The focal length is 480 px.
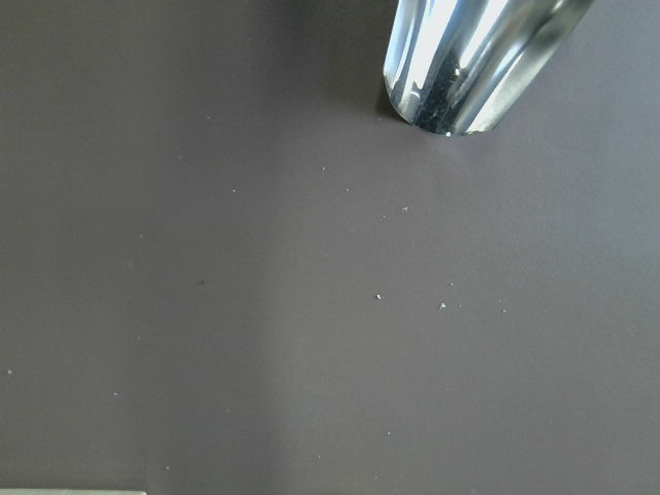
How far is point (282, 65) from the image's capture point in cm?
27.4

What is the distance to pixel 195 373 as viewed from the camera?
29.5cm

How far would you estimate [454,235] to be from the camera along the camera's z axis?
288 mm

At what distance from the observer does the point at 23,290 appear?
0.939 ft

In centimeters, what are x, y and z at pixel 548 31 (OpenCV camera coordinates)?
(11.4, -11.3, 25.0)

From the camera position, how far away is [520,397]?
0.986 feet

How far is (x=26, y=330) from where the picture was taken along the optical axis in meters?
0.289

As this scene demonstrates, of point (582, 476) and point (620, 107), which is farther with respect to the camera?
point (582, 476)

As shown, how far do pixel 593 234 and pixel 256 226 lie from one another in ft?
0.669

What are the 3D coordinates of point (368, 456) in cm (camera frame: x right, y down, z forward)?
(2.4, 13.4, 30.3)

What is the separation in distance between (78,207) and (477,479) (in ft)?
0.982

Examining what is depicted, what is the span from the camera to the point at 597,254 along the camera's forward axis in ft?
0.953

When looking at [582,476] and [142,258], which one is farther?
[582,476]

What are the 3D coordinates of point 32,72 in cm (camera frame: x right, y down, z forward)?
(-17.1, -9.9, 27.2)

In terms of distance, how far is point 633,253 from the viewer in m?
0.291

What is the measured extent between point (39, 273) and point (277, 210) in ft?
0.485

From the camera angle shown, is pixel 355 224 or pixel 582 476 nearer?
pixel 355 224

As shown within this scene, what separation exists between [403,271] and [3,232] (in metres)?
0.240

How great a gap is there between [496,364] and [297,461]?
0.140 m

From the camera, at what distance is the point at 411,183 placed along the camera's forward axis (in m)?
0.283

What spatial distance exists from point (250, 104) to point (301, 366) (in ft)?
0.526
